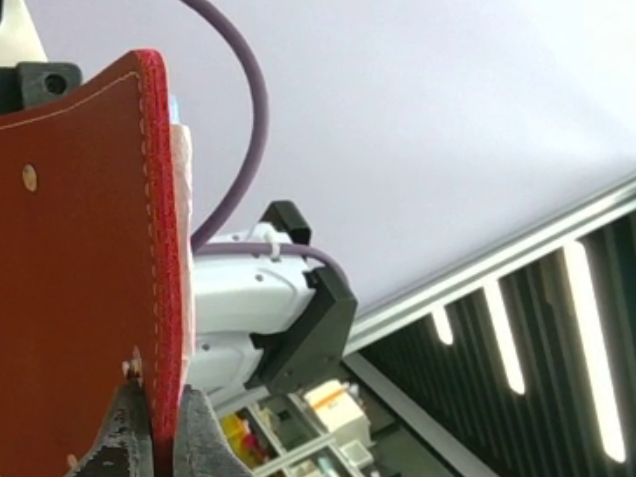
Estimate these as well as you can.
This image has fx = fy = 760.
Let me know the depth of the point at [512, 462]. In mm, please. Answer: 4673
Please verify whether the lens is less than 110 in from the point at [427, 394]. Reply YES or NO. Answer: NO
